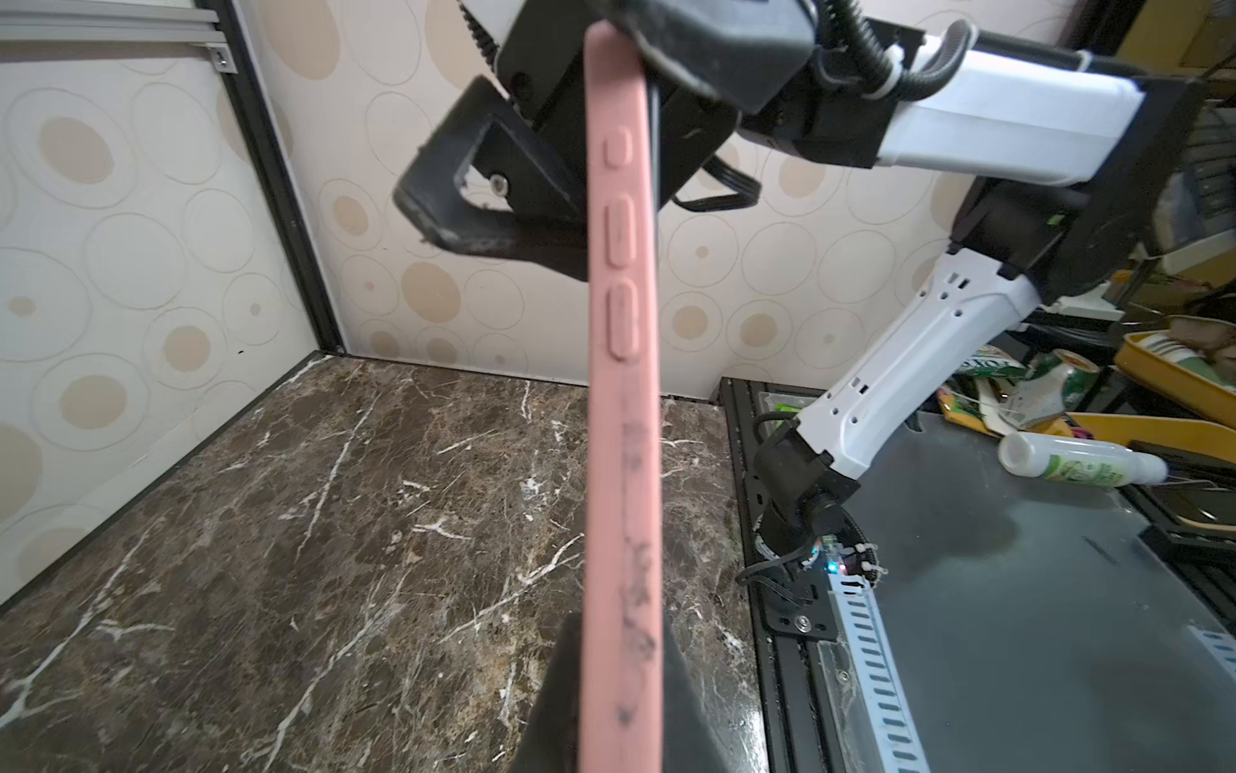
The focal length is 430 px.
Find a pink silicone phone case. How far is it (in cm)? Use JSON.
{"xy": [618, 401], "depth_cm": 6.4}
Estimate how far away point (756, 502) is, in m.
0.540
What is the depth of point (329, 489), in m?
0.533
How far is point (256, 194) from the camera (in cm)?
64.9
